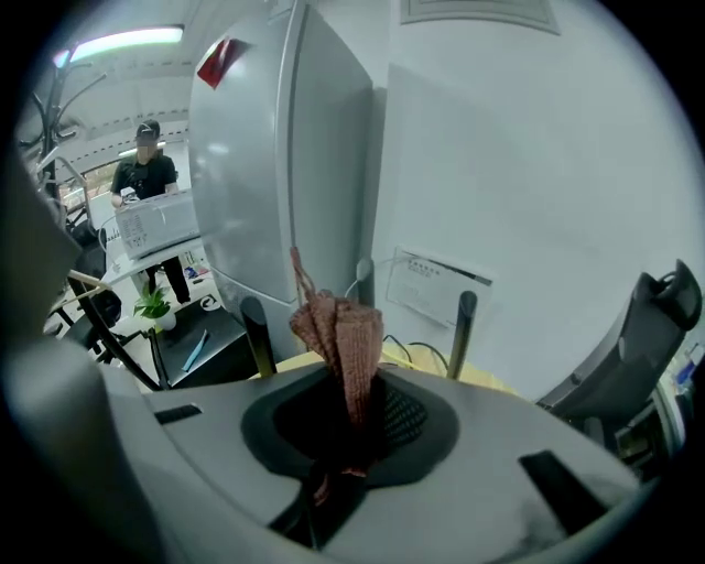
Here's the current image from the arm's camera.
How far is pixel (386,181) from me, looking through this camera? It's roughly 0.466 m from the lens.
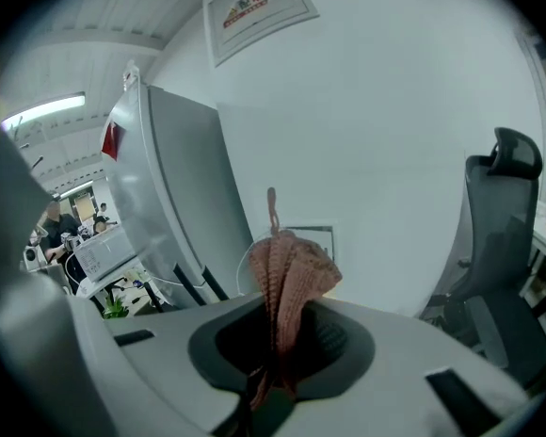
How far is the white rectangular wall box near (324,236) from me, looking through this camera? It's roughly 0.518 m from the lens.
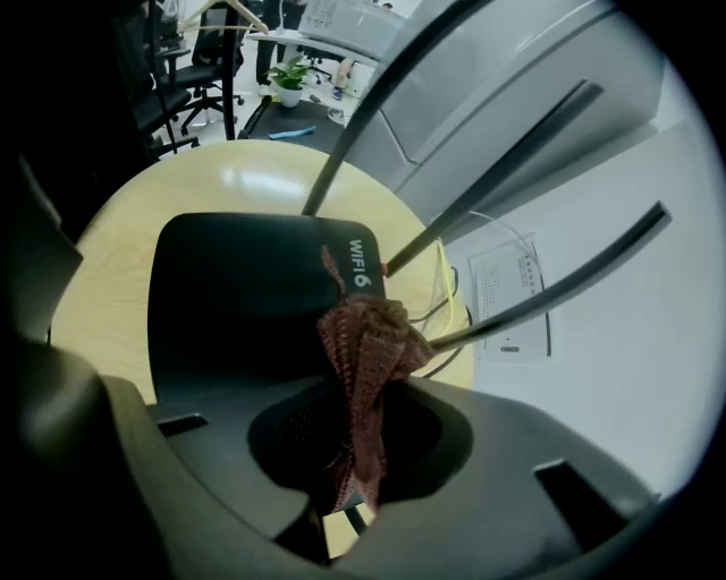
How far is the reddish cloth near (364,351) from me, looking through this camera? It's roughly 0.084 m from the lens.
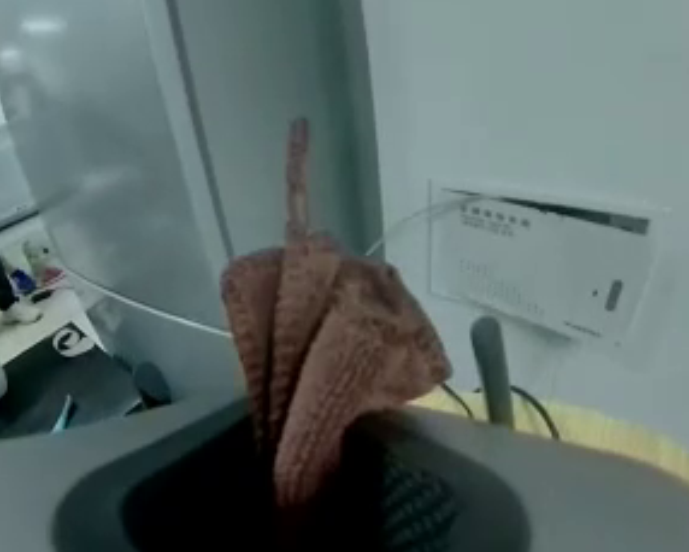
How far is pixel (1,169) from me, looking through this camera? It's roughly 0.637 m from the lens.
